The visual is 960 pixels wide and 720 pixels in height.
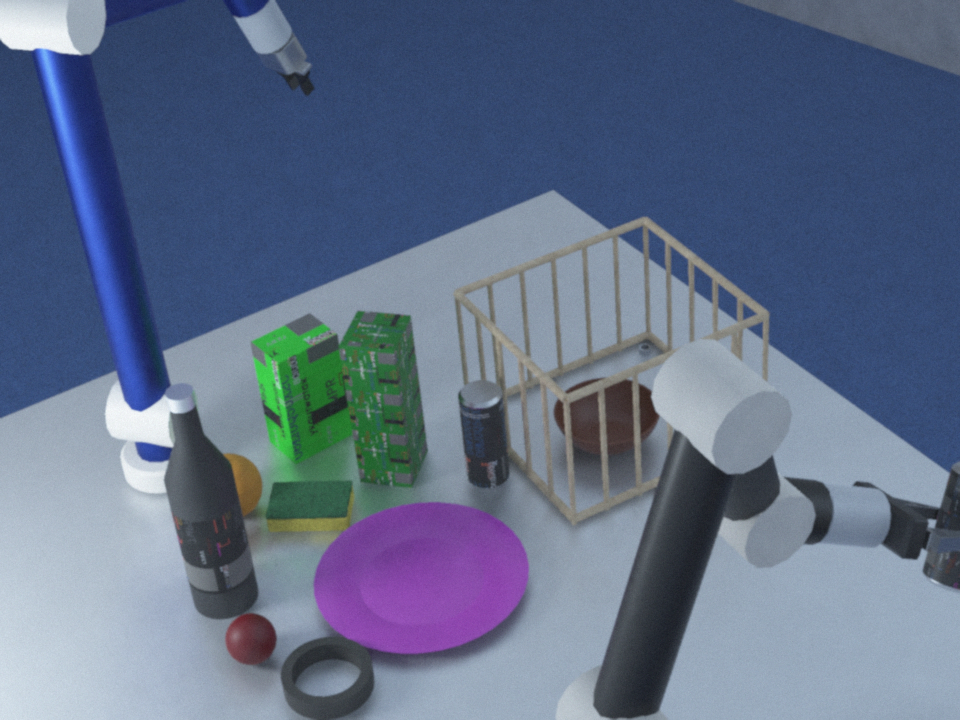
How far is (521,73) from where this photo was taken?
4.93 m

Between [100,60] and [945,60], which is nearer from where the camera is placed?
[945,60]

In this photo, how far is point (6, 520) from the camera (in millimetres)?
2208

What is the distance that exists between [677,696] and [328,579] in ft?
1.42

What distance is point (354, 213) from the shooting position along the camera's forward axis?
441.7 centimetres

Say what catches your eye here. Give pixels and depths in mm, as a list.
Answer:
- box (384, 398): 2116 mm
- can (484, 434): 2125 mm

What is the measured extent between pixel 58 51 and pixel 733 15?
3508 mm

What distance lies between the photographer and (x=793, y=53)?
489.9cm

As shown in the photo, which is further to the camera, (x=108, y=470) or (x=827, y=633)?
(x=108, y=470)

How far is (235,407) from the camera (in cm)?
235.4

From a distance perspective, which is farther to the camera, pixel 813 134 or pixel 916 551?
pixel 813 134

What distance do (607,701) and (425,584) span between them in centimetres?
45.9

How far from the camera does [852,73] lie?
4.78 metres

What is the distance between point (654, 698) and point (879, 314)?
2426mm

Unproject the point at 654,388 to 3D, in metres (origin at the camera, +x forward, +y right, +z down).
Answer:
(1.528, 0.149, 0.024)

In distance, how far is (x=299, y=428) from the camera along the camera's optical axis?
222.4 cm

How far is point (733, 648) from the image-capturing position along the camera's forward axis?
1.94 m

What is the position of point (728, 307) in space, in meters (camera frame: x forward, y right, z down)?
(3.974, 0.554, -0.117)
